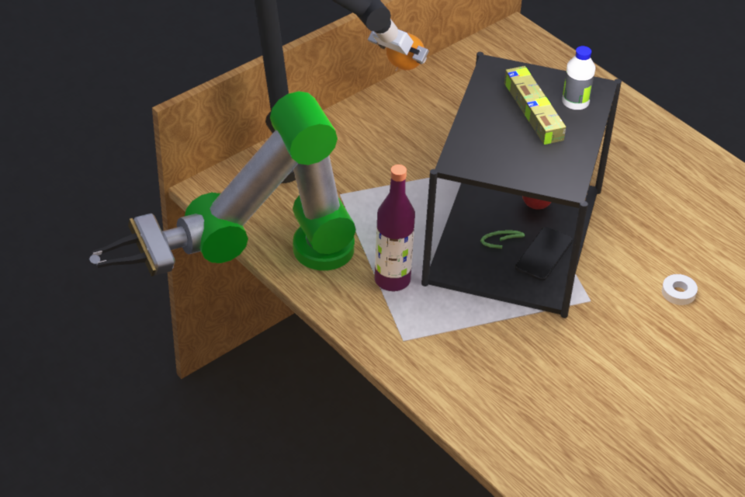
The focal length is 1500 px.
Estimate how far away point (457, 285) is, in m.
3.086
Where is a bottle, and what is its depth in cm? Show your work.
Pixel: (579, 80)
Edges: (574, 109), (584, 47)
Apparent size = √((584 − 574)² + (109 − 47)²) = 63 px
Actual size ≈ 13.3 cm
Distance from the camera = focal length × actual size ÷ apparent size = 1500 × 13.3 ÷ 63 = 316.7 cm
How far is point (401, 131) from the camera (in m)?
3.458
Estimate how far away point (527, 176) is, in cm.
288.6
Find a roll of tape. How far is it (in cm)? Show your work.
Pixel: (677, 295)
Edges: (663, 286), (696, 293)
Apparent size = √((696 − 663)² + (293 − 286)²) = 34 px
Actual size ≈ 6.8 cm
Distance from the camera = focal length × actual size ÷ apparent size = 1500 × 6.8 ÷ 34 = 300.0 cm
